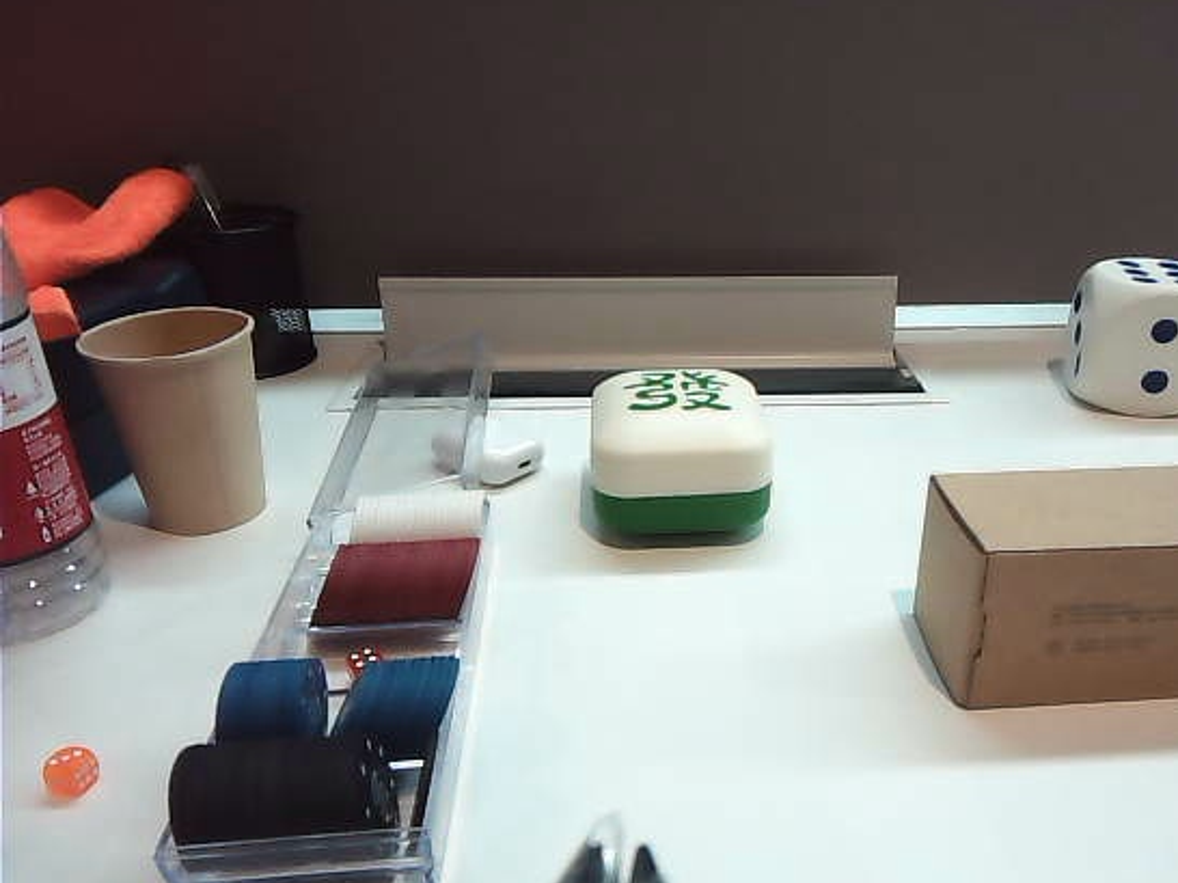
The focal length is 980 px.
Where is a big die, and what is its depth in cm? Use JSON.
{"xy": [1148, 335], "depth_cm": 59.1}
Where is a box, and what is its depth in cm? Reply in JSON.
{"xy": [1166, 583], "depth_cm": 34.9}
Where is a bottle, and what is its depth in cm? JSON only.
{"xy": [33, 469], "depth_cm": 37.7}
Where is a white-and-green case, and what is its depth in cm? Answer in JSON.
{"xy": [680, 454], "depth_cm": 44.5}
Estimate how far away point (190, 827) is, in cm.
26.9
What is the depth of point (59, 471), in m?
0.39
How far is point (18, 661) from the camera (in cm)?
38.7
